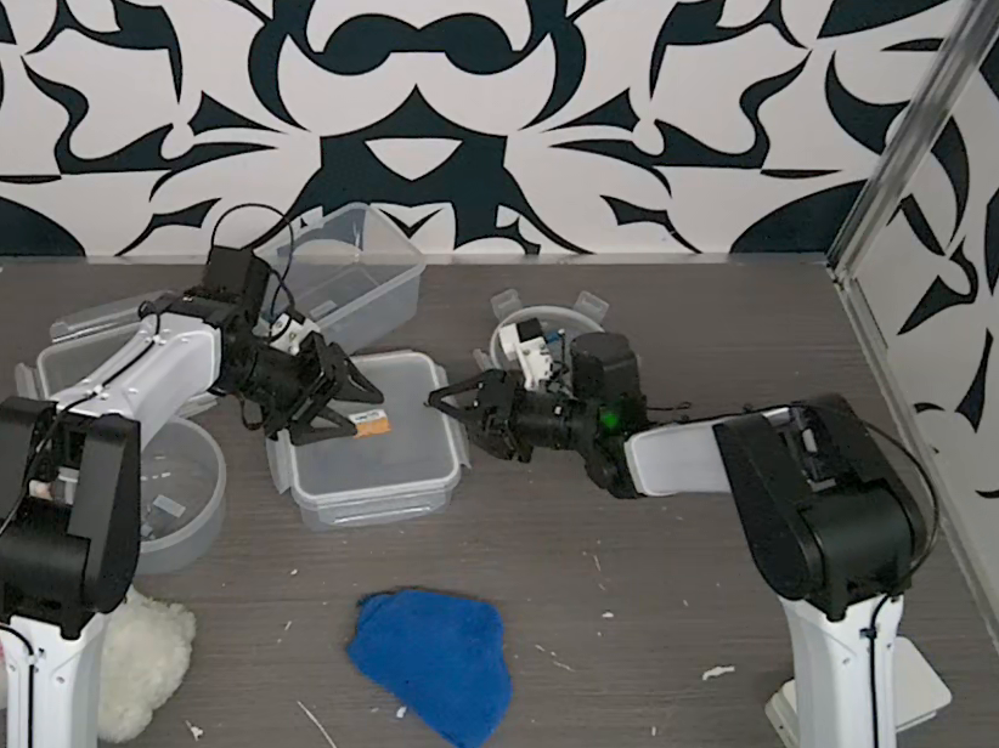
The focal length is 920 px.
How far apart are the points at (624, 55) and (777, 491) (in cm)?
61.6
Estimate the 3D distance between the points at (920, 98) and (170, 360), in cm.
92.6
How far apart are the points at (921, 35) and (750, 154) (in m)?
0.21
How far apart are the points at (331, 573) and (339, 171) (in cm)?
50.4
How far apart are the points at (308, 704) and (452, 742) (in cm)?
13.8
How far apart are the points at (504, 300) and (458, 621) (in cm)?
44.3
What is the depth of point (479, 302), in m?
1.17
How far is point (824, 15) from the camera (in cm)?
101.0
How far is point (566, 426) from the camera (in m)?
0.92
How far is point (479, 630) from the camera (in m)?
0.87
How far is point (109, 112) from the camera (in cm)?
109.7
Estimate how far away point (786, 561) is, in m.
0.59
